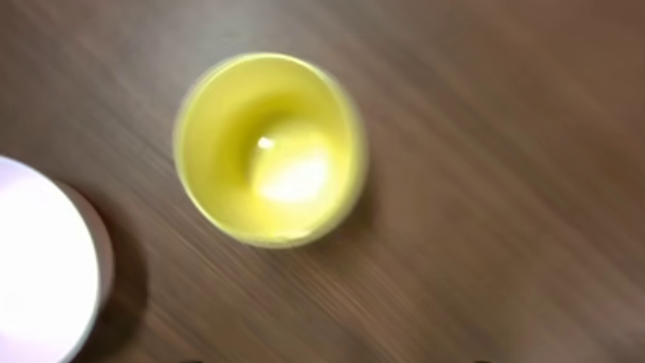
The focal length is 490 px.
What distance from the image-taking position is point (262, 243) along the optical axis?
211 millimetres

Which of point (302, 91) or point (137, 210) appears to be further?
point (137, 210)

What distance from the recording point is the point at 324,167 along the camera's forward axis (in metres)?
0.292

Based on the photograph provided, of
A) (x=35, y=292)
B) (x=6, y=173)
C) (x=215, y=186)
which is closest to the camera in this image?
(x=215, y=186)

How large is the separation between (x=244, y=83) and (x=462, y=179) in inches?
5.62

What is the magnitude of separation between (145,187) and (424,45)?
18.7 centimetres

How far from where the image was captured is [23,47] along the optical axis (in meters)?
0.295

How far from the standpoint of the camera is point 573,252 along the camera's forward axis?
295 millimetres

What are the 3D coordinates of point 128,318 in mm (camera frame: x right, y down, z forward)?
(-117, 83, 294)

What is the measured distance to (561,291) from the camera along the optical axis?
0.295 meters

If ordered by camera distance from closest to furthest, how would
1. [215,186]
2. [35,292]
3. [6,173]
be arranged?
1. [215,186]
2. [6,173]
3. [35,292]

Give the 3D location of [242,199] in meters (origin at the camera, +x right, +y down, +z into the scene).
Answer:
(-0.043, 0.010, 0.269)

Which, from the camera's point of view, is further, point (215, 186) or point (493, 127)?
point (493, 127)

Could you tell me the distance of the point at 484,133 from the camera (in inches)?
11.61

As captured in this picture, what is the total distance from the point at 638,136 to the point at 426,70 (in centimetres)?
13.8

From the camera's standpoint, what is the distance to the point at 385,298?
29.4 centimetres

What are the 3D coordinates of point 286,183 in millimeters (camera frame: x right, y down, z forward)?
(-21, 1, 293)

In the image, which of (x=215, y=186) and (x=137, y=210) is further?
(x=137, y=210)

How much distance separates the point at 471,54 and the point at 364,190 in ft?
0.340

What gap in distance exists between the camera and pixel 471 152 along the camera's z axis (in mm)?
295

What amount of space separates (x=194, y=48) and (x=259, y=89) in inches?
2.78

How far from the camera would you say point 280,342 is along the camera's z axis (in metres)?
0.294

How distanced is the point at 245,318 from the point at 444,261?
126 millimetres
